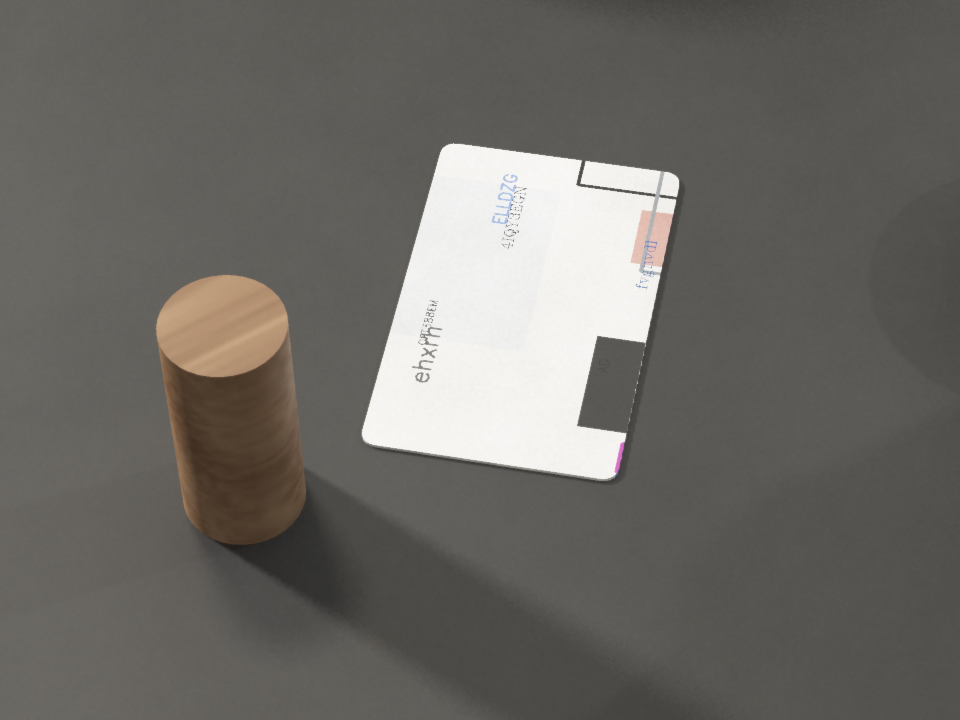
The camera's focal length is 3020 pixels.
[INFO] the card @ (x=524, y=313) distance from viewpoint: 647 mm
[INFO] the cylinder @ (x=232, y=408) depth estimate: 577 mm
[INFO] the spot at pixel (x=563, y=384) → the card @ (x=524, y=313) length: 21 mm
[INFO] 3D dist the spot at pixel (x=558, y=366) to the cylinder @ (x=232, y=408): 89 mm
